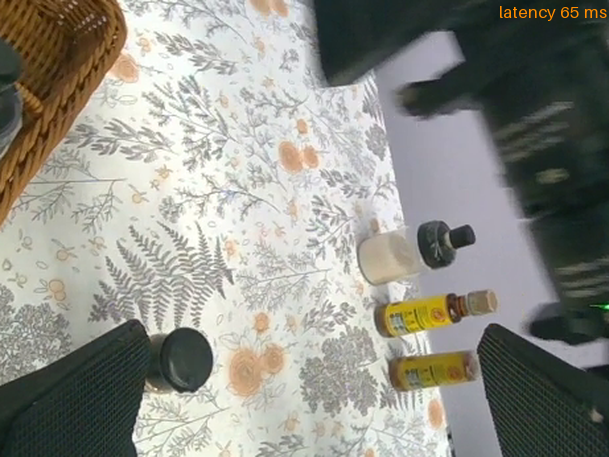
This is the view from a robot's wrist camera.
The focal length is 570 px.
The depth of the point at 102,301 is 44.2cm.
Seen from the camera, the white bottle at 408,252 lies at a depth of 68.6cm.
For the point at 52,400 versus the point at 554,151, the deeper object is the point at 554,151.
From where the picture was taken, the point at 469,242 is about 66.5cm away.
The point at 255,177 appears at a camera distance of 62.0cm.
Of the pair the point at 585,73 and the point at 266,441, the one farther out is the point at 266,441.
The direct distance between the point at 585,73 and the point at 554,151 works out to 2.9cm.
